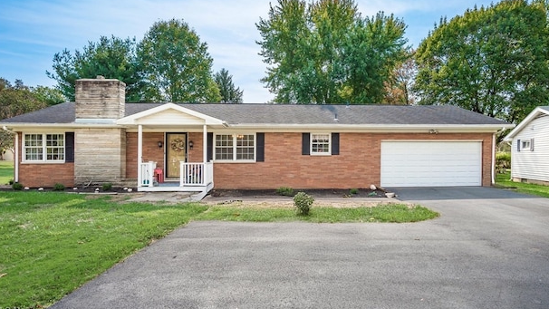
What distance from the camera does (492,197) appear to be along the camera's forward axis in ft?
35.8

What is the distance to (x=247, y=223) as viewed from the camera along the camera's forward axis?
7.21 m

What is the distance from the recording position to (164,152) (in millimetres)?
13610

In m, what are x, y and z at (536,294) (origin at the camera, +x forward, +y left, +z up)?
(3.52, -2.99, -1.59)

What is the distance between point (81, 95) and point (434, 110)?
1641cm

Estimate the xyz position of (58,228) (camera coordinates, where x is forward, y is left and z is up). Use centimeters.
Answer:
(629, 426, -147)

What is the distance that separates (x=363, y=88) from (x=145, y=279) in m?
24.1

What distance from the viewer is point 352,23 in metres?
28.1

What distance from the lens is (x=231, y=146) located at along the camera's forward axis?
13545 mm

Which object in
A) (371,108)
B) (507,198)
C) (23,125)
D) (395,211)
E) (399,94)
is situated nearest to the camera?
(395,211)

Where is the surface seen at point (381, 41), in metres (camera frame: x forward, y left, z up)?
(24.47, -8.37, 8.82)

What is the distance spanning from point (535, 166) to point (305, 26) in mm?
21232

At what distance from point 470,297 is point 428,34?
2898cm

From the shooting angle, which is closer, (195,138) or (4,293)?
(4,293)

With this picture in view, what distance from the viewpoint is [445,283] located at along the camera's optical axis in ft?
12.6

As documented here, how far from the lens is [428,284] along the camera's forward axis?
379 centimetres

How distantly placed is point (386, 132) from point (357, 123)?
139 cm

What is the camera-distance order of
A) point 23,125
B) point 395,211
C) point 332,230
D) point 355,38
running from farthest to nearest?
point 355,38 → point 23,125 → point 395,211 → point 332,230

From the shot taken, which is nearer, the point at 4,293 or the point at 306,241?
the point at 4,293

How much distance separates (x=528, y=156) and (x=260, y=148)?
1500cm

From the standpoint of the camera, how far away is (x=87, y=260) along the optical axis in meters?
4.49

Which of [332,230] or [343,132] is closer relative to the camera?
[332,230]

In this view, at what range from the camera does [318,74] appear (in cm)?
2455
